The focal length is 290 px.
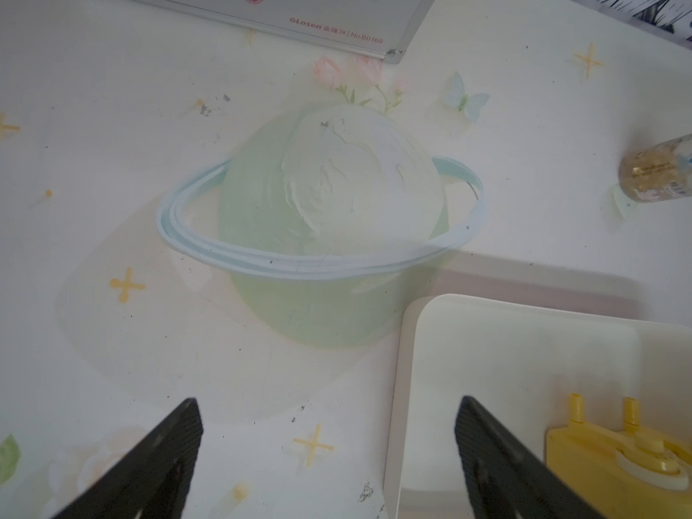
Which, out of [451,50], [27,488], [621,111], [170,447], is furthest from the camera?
[621,111]

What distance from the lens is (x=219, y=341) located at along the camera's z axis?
221 millimetres

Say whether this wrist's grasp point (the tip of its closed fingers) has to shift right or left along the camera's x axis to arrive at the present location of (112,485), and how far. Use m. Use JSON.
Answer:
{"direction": "left", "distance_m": 0.046}

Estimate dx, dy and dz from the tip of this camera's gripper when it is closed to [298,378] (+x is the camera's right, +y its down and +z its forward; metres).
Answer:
(-0.034, 0.041, 0.136)

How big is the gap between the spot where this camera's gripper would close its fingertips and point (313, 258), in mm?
150

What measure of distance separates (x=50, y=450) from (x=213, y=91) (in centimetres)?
27.2

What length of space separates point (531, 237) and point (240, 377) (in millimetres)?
283

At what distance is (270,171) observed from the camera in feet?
0.756

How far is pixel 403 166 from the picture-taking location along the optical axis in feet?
0.838

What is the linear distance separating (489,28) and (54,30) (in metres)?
0.364

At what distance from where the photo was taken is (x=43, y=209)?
19.8 cm

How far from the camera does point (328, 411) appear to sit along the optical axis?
0.781ft

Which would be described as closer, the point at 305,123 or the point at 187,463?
the point at 187,463

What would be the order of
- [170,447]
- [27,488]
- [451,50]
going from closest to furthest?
[170,447], [27,488], [451,50]

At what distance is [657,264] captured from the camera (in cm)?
31.4

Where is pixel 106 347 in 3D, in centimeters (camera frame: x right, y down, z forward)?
(-17.5, 5.9, 20.5)

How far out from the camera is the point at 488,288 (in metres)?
0.271

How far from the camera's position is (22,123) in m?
0.196

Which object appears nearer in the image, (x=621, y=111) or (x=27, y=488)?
(x=27, y=488)

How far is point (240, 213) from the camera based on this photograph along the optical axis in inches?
8.85

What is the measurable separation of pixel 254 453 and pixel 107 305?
0.152m

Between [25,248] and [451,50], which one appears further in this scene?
[451,50]

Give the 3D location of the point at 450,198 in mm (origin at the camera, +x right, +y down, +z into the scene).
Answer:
(93, -52, 265)

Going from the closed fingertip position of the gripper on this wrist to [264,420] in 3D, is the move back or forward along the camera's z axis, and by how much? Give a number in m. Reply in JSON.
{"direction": "forward", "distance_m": 0.131}

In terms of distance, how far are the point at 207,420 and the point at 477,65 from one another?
1.210 ft

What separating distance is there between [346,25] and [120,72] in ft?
0.575

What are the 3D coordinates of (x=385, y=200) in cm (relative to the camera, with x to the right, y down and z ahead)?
(3.3, -4.8, 25.1)
